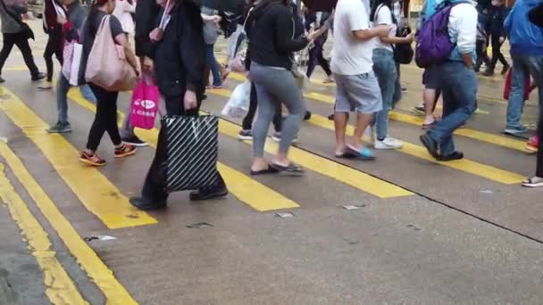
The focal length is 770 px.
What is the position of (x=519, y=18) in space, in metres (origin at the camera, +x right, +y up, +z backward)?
(2.71, 1.47, -8.40)

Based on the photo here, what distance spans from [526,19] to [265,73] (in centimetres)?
321

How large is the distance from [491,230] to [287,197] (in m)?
1.75

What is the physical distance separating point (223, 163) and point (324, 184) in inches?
50.5

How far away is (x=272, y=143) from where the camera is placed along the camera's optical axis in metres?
8.80

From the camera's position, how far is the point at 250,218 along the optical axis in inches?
235

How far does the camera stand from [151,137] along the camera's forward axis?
9.02 m

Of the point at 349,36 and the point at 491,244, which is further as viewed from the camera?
the point at 349,36

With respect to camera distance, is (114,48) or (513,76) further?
(513,76)

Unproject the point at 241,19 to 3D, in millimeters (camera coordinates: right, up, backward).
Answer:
(-416, 1856, -10672)

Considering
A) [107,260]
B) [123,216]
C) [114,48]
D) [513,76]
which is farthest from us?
[513,76]

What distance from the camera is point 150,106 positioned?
24.3 feet

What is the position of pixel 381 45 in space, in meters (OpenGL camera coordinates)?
(1.20, 1.17, -8.32)

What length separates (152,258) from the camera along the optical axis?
16.6 feet

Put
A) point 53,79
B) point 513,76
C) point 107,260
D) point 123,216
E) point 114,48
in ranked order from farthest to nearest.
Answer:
point 53,79 → point 513,76 → point 114,48 → point 123,216 → point 107,260

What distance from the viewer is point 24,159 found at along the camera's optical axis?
7871 mm

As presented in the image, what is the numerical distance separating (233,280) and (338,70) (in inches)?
134

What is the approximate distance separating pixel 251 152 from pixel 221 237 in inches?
115

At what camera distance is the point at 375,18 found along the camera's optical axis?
8.01 m

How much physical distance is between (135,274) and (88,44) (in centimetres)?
339

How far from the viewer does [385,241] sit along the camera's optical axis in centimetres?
544

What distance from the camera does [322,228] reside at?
5.72 metres

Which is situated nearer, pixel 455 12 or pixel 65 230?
pixel 65 230
